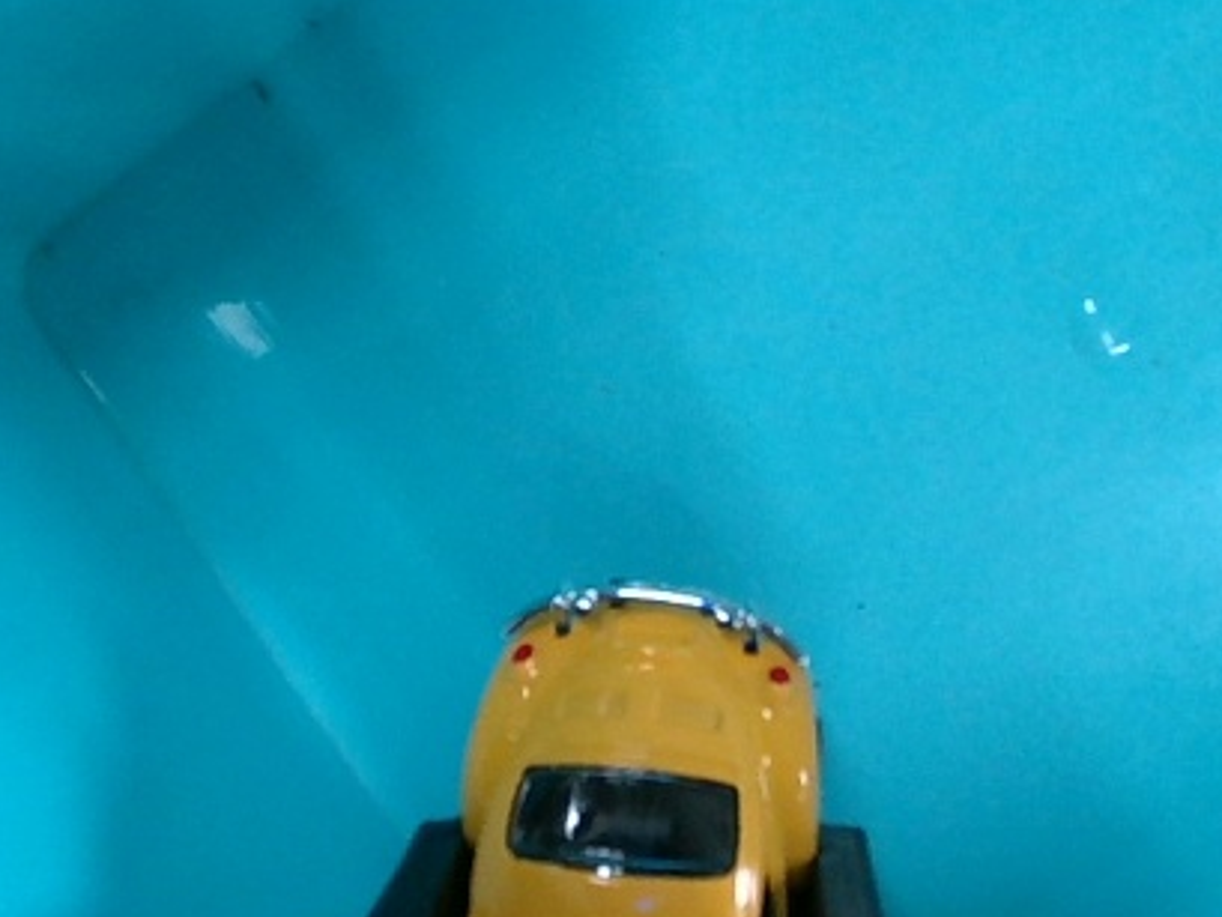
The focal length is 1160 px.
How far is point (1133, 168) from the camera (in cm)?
17.3
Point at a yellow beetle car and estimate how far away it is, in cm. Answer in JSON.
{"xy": [640, 766], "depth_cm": 13.0}
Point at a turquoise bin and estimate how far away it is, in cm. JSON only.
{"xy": [1032, 219], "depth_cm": 17.5}
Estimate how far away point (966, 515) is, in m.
0.184
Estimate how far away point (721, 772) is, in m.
0.131
